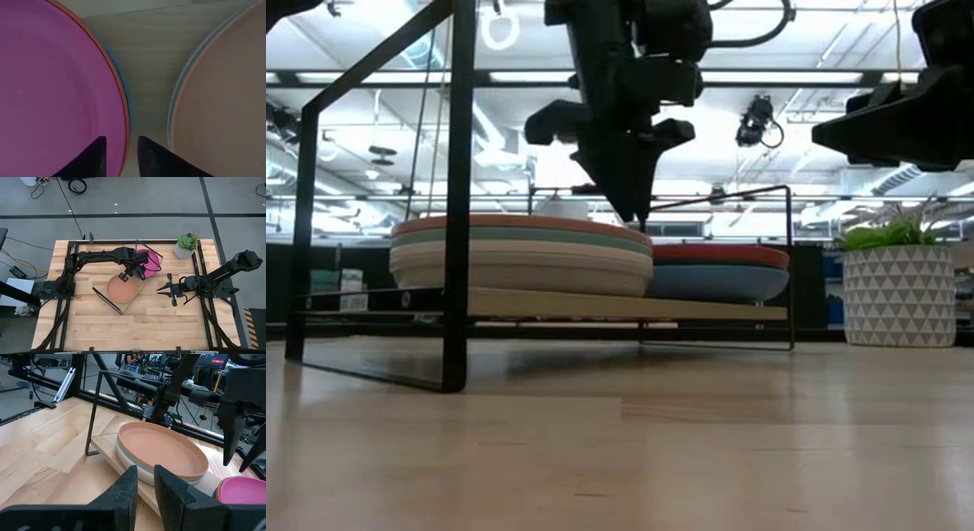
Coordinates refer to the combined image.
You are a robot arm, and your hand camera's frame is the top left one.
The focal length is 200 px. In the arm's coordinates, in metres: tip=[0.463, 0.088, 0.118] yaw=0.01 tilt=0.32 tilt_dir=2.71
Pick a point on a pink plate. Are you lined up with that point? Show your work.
Pink plate: pixel (8, 92)
Spot straight below the gripper: (141, 119)
Error right in the image: about -0.106 m
Error up in the image: about 0.024 m
Image right, in the arm's axes = (cos(yaw), sin(yaw)) = (cos(0.01), sin(0.01)) = (1.000, 0.010)
Image up, in the arm's axes = (-sin(yaw), cos(yaw)) = (-0.010, 1.000)
Move = error right * image right + error up * image up = -0.106 * (1.000, 0.010) + 0.024 * (-0.010, 1.000) = (-0.106, 0.023) m
Target = tip + move = (0.463, 0.088) + (-0.106, 0.023) = (0.357, 0.111) m
Distance to move = sqrt((-0.106)^2 + 0.023^2) = 0.108 m
Lined up (within 0.02 m)? 0.108 >= 0.02, so no
